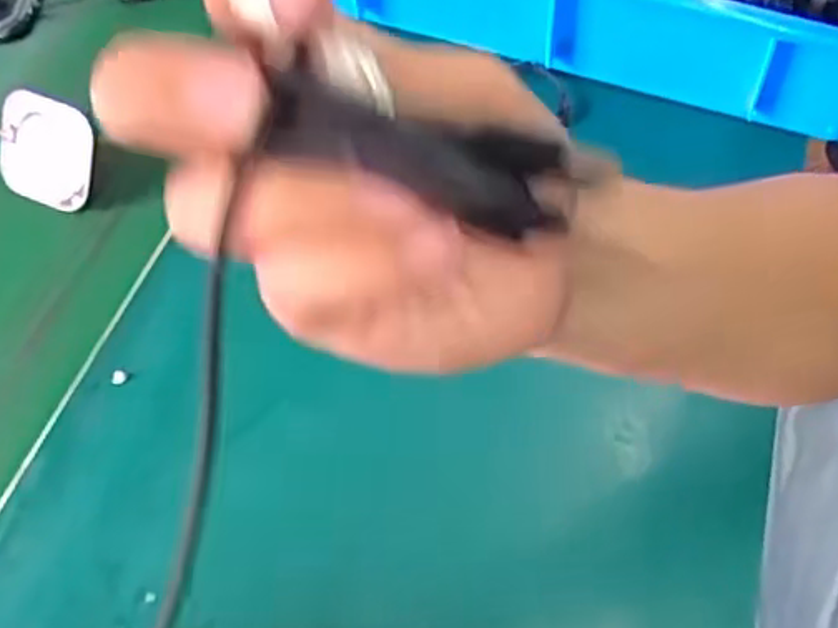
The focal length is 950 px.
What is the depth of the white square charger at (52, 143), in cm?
53.3
